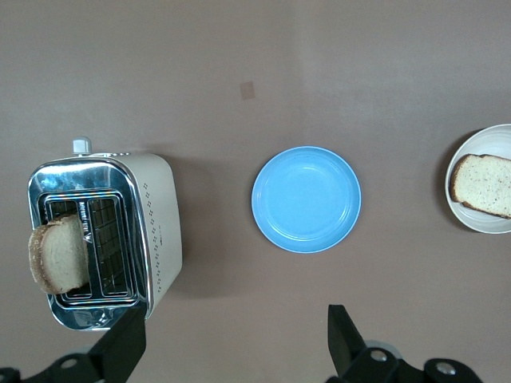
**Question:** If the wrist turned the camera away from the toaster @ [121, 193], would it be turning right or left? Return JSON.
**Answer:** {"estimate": "right"}

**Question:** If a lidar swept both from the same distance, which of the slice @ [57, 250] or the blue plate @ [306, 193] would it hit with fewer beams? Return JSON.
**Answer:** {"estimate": "the slice"}

